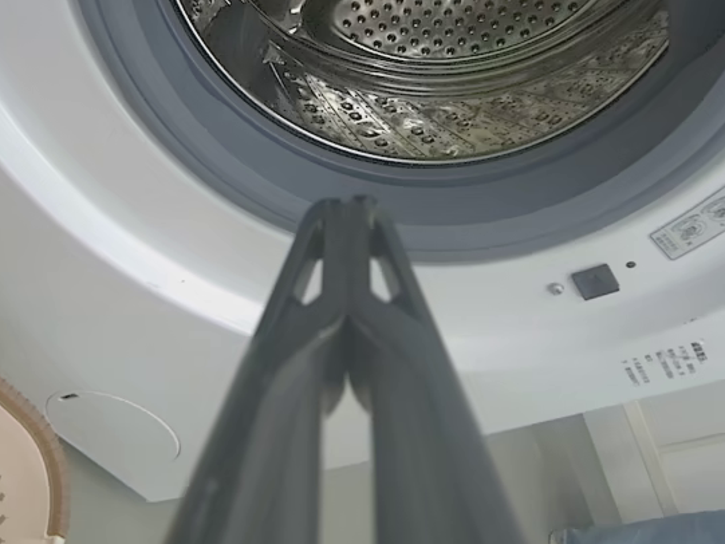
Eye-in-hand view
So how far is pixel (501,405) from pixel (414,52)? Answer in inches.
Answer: roughly 17 inches
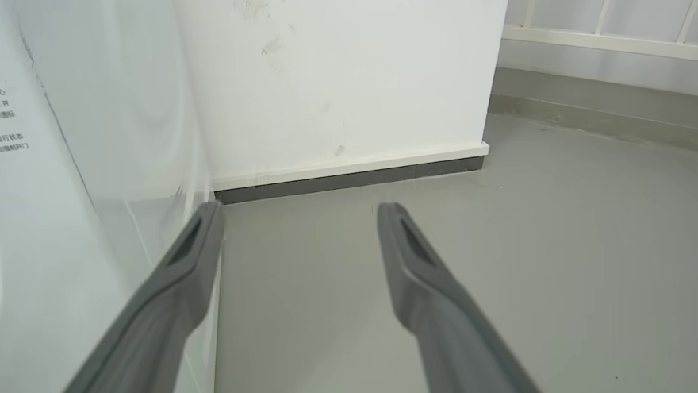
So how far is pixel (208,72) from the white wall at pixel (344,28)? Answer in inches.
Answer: roughly 12 inches
